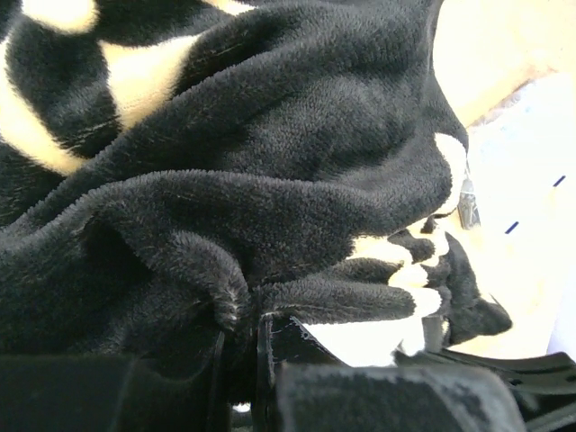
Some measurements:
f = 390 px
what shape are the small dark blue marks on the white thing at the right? Short, straight dashes.
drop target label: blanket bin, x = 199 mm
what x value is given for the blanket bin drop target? The blanket bin drop target is at x = 199 mm.
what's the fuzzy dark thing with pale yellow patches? It's a soft, plush piece of fabric that looks like a blanket.
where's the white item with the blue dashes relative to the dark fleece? It's next to the fleece, on its right side.
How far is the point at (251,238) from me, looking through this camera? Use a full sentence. In this image, the depth of the point at (251,238) is roughly 10.7 cm.
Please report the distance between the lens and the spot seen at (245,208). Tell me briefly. The depth of the spot seen at (245,208) is 10.5 cm.
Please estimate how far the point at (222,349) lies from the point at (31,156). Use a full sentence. The straight-line distance between the point at (222,349) and the point at (31,156) is 16.6 cm.
